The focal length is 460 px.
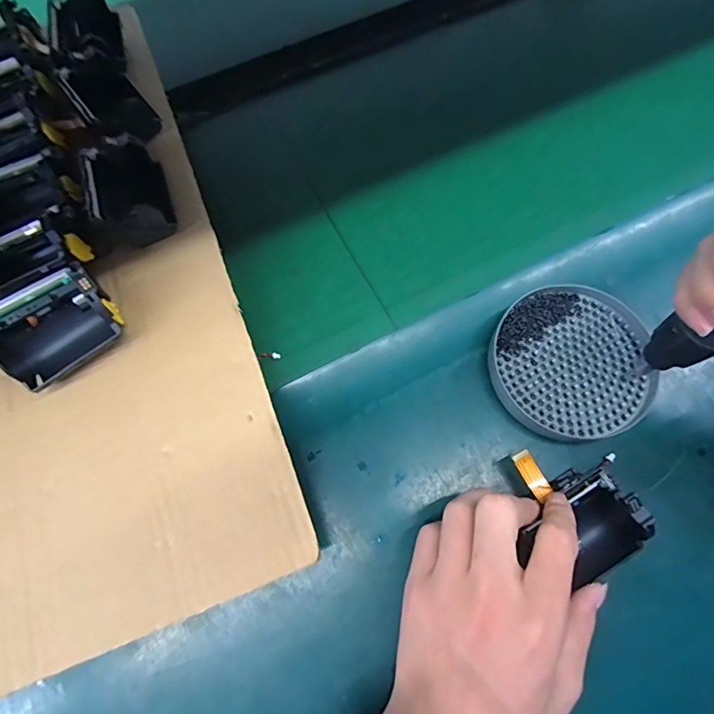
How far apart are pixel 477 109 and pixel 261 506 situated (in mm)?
581

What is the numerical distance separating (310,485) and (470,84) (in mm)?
550

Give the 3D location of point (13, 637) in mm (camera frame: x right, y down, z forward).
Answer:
(-182, 148, 245)

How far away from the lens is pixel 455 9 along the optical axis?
0.544 m

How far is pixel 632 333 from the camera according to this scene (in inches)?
13.60

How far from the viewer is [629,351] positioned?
34.1 cm

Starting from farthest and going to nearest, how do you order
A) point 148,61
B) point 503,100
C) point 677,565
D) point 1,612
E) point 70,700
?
point 503,100 > point 148,61 > point 677,565 > point 70,700 > point 1,612

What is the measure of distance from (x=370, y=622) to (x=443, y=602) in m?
0.078

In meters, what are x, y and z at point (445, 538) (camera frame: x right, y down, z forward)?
(0.050, 0.102, 0.260)

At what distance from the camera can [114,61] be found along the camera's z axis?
0.365m

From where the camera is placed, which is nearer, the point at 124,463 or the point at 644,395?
the point at 124,463

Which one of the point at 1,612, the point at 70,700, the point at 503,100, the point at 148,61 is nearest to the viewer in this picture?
the point at 1,612

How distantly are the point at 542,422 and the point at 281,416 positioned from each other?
7.31 inches

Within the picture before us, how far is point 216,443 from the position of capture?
28.3 cm

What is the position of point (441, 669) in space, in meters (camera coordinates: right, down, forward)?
(0.043, 0.157, 0.233)

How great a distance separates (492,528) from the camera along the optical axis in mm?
239

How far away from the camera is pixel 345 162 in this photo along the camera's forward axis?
58.3 centimetres

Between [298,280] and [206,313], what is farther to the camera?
[298,280]

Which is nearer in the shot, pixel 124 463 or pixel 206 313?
pixel 124 463

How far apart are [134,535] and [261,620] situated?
10.0 centimetres

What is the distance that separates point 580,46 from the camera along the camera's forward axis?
0.585m

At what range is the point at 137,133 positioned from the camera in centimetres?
35.7

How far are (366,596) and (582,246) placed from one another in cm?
31.4
